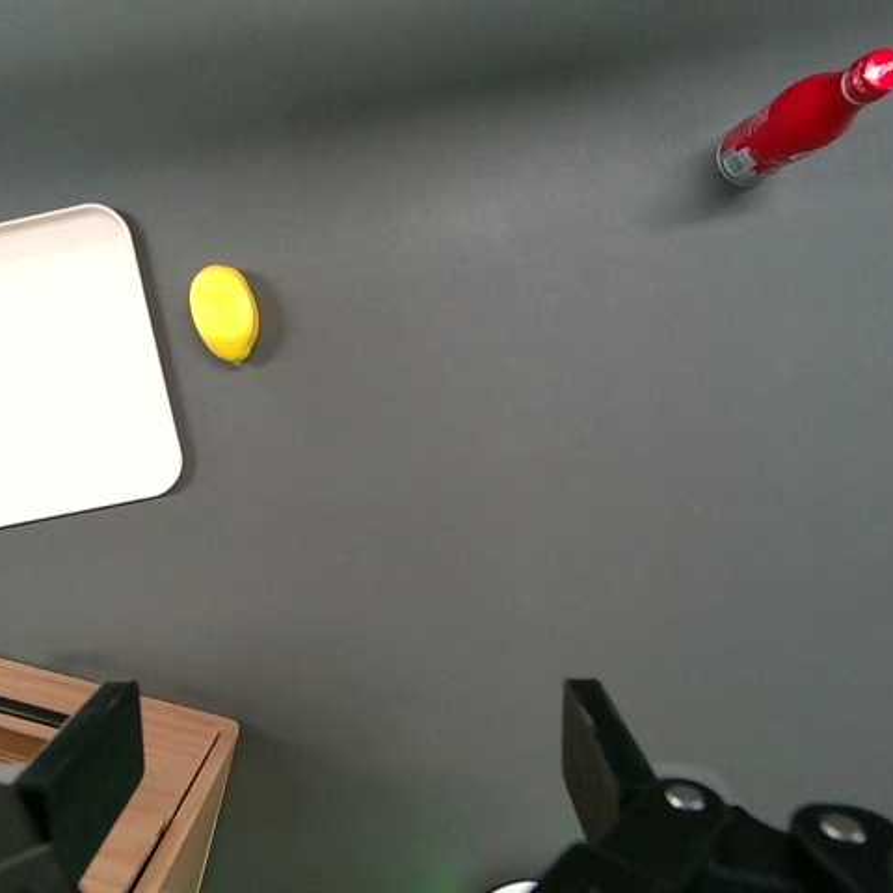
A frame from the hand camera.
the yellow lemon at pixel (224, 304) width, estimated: 2 in
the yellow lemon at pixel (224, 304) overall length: 3 in
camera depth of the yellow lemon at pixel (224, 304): 24 in
